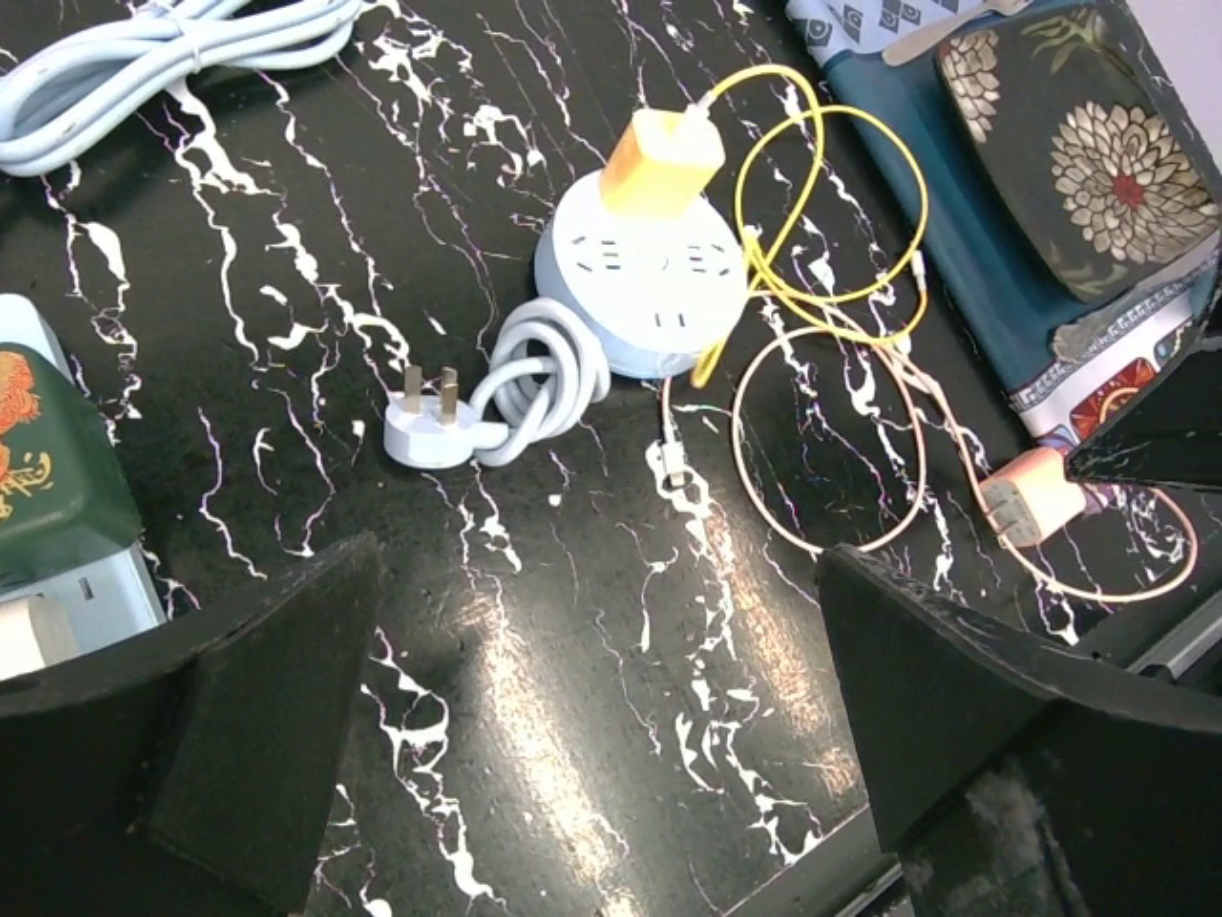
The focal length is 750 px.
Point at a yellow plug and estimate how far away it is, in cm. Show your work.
Position in the image: (669, 157)
Edge pixels: (636, 216), (696, 106)
Apparent size = sqrt((696 - 636)^2 + (216 - 106)^2) = 125 px
Physical size: about 5.3 cm
Distance = focal length * physical size / apparent size = 750 * 5.3 / 125 = 31.8 cm
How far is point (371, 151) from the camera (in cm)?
34.7
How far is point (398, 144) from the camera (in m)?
0.353
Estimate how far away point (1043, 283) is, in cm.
47.9
